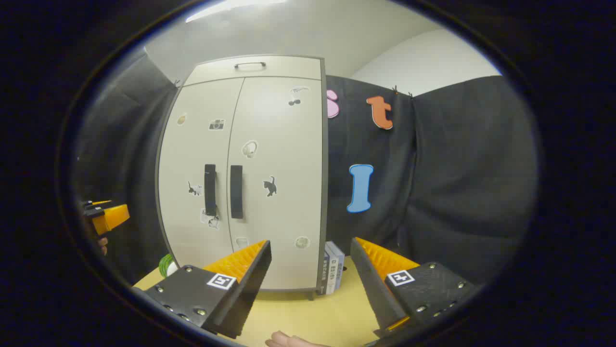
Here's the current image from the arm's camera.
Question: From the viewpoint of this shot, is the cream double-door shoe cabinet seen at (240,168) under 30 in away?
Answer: Yes.

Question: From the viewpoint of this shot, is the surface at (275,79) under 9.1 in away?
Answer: No.

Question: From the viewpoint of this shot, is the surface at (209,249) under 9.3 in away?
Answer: No.

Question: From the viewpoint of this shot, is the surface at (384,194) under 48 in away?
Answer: Yes.

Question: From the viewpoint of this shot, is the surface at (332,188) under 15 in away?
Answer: No.

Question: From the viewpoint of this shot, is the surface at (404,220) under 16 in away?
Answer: No.

